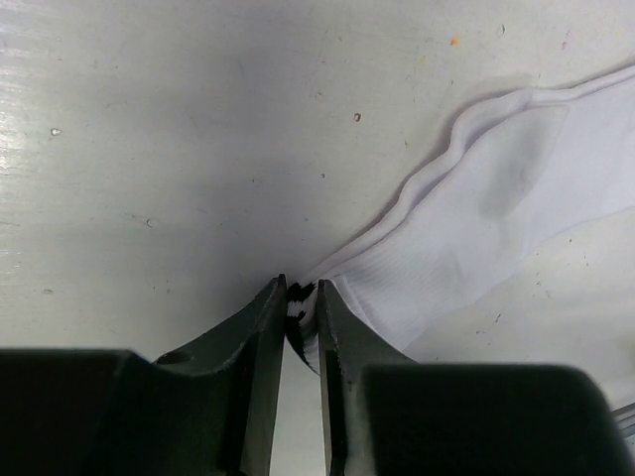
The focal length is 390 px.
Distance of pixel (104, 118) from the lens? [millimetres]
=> The camera is 100 millimetres from pixel (104, 118).
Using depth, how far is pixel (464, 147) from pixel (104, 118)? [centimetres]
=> The distance is about 12.7 centimetres.
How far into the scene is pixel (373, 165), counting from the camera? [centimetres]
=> It's about 14.3 centimetres away.
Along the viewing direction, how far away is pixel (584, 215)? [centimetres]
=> Pixel (584, 215) sits about 21.7 centimetres away.
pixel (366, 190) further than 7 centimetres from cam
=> yes
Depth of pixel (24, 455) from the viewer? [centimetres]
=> 2.9 centimetres or so.
